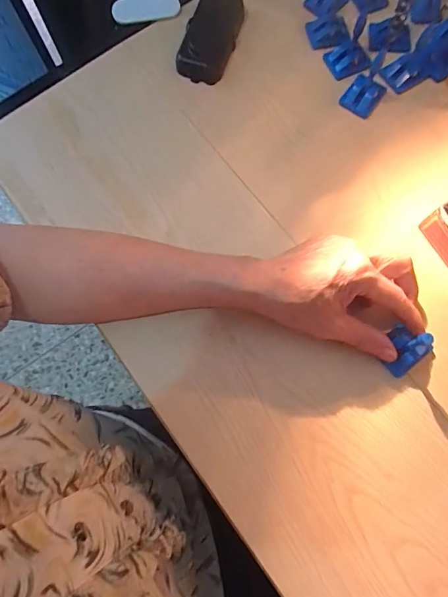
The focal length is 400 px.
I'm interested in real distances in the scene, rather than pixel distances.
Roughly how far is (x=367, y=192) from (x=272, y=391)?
0.736 feet

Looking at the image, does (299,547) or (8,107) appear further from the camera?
(8,107)

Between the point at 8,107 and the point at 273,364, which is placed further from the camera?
the point at 8,107

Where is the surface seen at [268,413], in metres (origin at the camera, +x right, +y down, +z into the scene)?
(0.038, 0.099, 0.344)

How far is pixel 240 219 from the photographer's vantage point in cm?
38.6

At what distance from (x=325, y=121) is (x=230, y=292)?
237mm

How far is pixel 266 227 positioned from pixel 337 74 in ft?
0.660

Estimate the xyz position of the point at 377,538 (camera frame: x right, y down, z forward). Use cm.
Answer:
(12.2, 19.2, 31.8)

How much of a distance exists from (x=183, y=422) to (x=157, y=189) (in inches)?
8.92

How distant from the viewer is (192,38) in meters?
0.422

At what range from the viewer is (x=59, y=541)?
22.2cm

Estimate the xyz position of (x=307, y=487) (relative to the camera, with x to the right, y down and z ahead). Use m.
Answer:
(0.068, 0.155, 0.327)

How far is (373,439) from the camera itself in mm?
338

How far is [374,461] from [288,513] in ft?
0.273

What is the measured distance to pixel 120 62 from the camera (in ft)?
1.420

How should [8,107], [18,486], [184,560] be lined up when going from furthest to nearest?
1. [8,107]
2. [184,560]
3. [18,486]

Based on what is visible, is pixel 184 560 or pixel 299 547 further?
pixel 184 560

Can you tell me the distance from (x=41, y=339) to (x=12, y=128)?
30.50 inches

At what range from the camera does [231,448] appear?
0.337 meters

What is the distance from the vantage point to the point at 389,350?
33.6 centimetres

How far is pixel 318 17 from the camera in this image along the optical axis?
45.7 centimetres

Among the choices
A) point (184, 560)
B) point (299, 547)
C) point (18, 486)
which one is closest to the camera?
point (18, 486)

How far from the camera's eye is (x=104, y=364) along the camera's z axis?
107.5cm
